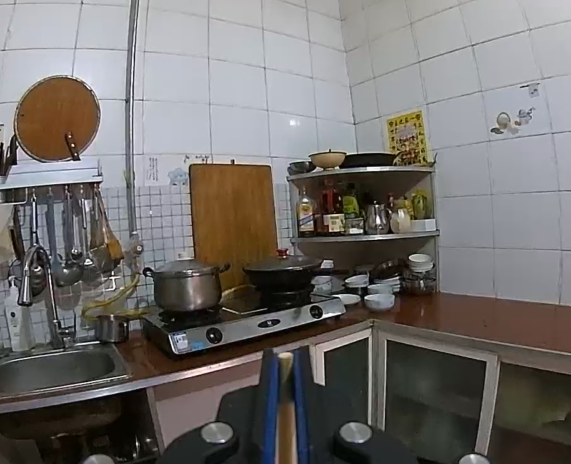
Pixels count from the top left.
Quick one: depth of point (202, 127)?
1.72 metres.
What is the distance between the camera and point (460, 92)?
1.68 metres.
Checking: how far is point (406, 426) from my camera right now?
1.40 metres.
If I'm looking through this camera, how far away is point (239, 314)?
1.31 metres.
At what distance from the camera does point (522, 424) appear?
0.98 metres.
